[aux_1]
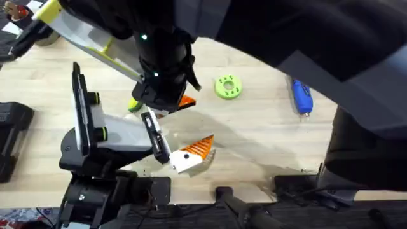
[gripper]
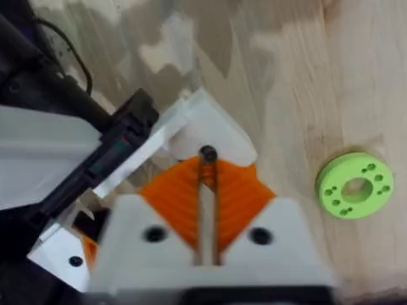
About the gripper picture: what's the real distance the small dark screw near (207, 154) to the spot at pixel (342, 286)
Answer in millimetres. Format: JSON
{"result_mm": 424}
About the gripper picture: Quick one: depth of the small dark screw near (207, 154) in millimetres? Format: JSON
{"result_mm": 190}
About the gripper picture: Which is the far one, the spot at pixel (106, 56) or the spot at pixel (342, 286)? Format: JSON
{"result": "spot at pixel (342, 286)"}
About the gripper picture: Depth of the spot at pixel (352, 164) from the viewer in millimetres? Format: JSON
{"result_mm": 369}
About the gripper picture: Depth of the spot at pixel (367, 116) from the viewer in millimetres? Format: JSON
{"result_mm": 363}
